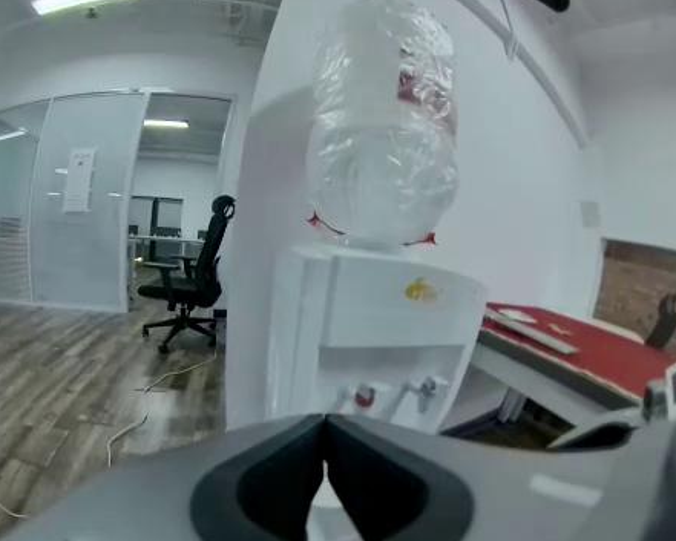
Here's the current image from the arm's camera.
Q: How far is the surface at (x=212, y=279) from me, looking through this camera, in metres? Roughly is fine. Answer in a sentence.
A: From where the picture was taken, the surface at (x=212, y=279) is about 1.59 metres away.
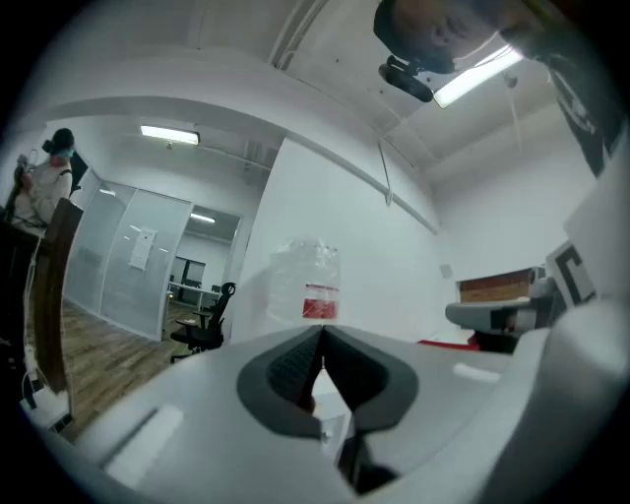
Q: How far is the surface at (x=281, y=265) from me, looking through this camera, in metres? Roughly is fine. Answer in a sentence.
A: From where the picture was taken, the surface at (x=281, y=265) is about 0.46 metres away.
